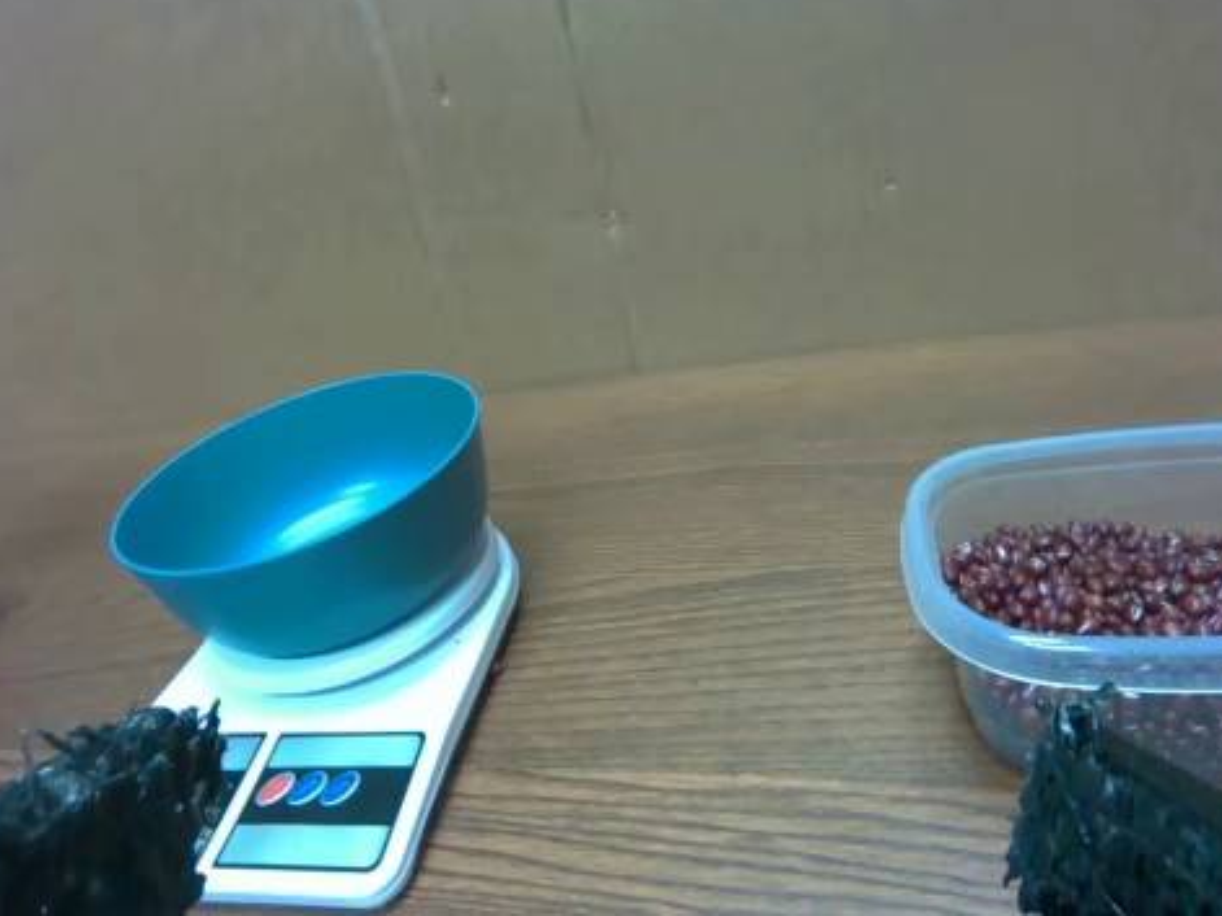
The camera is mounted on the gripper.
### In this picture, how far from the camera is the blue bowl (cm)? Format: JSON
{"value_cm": 31.6}

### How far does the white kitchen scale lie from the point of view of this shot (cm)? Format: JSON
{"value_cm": 34.0}

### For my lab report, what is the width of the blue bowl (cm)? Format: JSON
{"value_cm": 13.8}

